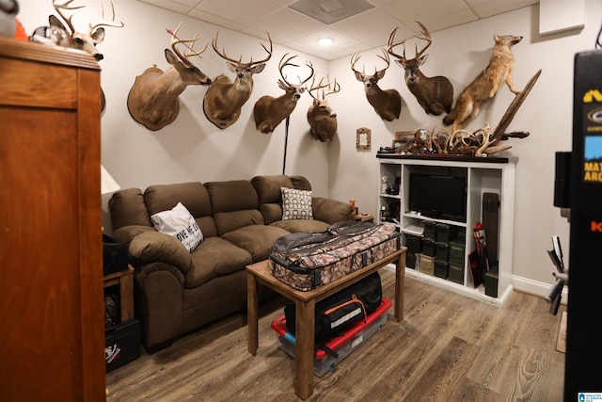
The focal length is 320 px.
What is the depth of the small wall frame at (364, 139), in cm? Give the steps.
Edge pixels: (363, 127), (363, 151)
Actual size ~ 33.7 cm
Size in the image = 151 - 127 = 24 px
Depth = focal length * actual size / size in the image = 320 * 33.7 / 24 = 449.3 cm
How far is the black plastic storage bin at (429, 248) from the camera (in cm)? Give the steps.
Edge pixels: (429, 238), (429, 256)
Actual size ~ 19.3 cm
Size in the image = 256 - 238 = 18 px
Depth = focal length * actual size / size in the image = 320 * 19.3 / 18 = 343.1 cm
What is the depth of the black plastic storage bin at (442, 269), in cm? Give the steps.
Edge pixels: (441, 260), (441, 278)
Actual size ~ 19.0 cm
Size in the image = 278 - 260 = 18 px
Depth = focal length * actual size / size in the image = 320 * 19.0 / 18 = 337.8 cm
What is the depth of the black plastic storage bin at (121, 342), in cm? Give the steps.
Edge pixels: (137, 319), (106, 372)
Actual size ~ 40.0 cm
Size in the image = sqrt((137 - 106)**2 + (372 - 319)**2) = 61 px
Depth = focal length * actual size / size in the image = 320 * 40.0 / 61 = 209.8 cm
